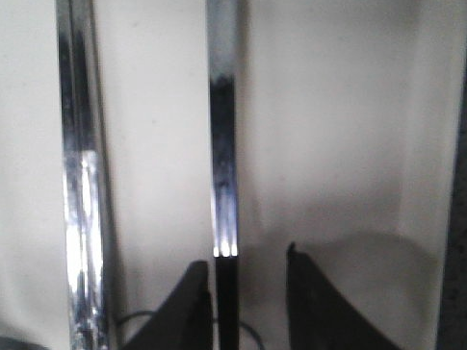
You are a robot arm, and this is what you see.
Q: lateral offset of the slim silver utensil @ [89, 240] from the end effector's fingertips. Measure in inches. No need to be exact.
2 in left

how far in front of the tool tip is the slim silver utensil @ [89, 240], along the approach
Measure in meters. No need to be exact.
roughly 0.02 m

